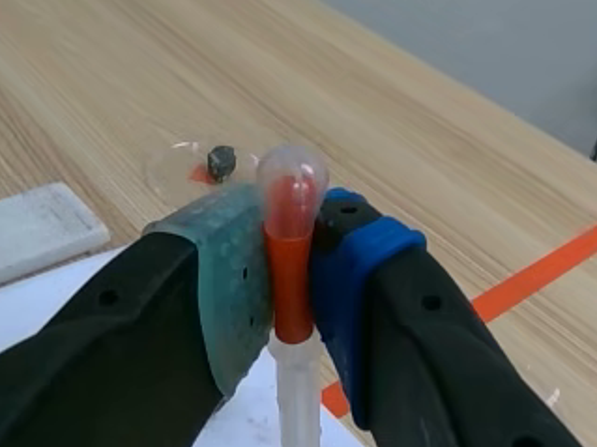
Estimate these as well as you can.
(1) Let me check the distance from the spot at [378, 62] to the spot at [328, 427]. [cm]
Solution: 46.3 cm
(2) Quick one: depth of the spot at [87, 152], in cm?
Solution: 55.7 cm
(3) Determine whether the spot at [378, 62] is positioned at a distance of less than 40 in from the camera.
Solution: yes
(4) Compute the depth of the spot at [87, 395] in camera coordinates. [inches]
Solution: 3.1 in
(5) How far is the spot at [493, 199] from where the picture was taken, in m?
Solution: 0.583 m
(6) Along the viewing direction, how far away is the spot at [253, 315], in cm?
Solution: 11.8 cm
